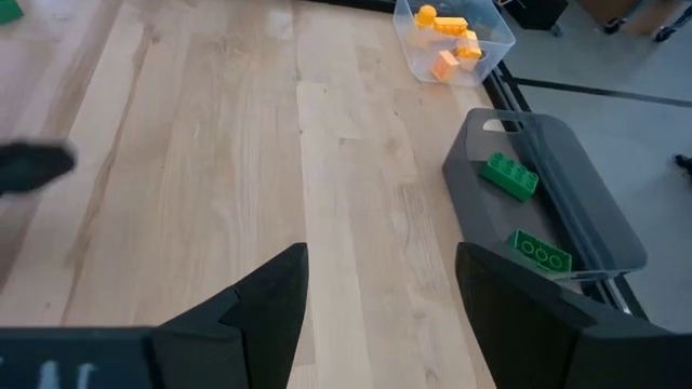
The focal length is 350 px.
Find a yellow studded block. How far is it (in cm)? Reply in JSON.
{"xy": [446, 66], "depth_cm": 50.6}
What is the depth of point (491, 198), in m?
0.42
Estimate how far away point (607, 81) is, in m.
2.42
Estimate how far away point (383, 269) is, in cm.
34.0
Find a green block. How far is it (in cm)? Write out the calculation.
Location: (503, 172)
Endpoints: (486, 161), (533, 190)
Apparent size = √((533 - 486)² + (190 - 161)²) = 55 px
Actual size ≈ 6.3 cm
Distance = focal length × actual size / apparent size = 350 × 6.3 / 55 = 40.1 cm
